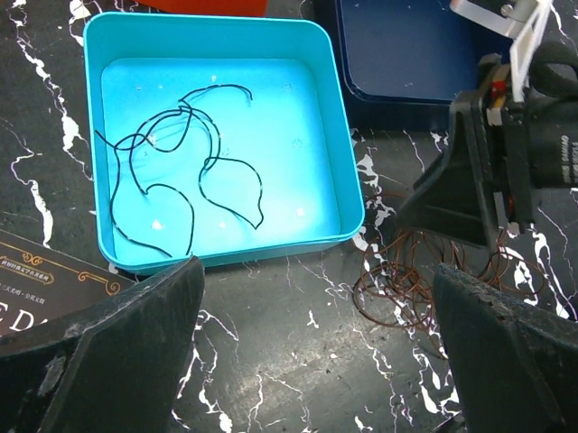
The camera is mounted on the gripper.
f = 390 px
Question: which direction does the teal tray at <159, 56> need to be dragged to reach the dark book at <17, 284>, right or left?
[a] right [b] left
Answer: [b]

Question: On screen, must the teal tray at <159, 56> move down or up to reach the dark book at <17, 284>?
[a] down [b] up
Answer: [a]

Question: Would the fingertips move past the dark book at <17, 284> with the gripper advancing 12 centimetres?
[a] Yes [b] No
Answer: [a]

